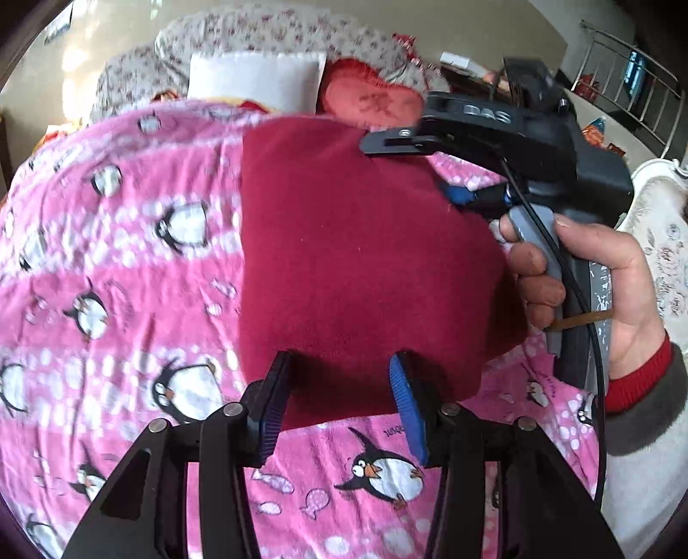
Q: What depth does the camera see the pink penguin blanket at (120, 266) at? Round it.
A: The depth is 16 cm.
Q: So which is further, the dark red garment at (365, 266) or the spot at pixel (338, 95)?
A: The spot at pixel (338, 95) is the more distant one.
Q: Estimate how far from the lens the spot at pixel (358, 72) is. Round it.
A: Its depth is about 65 cm.
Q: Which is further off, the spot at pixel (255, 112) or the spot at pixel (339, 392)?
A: The spot at pixel (255, 112) is farther.
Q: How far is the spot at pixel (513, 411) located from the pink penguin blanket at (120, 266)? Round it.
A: Estimated: 35 cm.
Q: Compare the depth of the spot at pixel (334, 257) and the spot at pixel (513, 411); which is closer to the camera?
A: It's the spot at pixel (334, 257).
